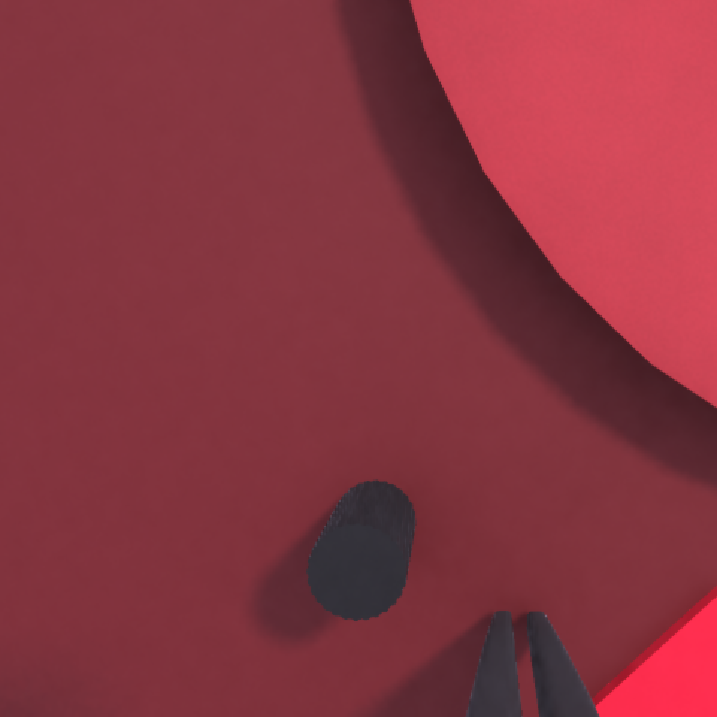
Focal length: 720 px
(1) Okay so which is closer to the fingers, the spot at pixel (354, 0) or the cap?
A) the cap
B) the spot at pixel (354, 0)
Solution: A
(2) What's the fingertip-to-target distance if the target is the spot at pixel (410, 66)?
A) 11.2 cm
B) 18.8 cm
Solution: A
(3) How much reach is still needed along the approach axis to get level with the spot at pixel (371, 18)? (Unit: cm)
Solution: 0.6 cm
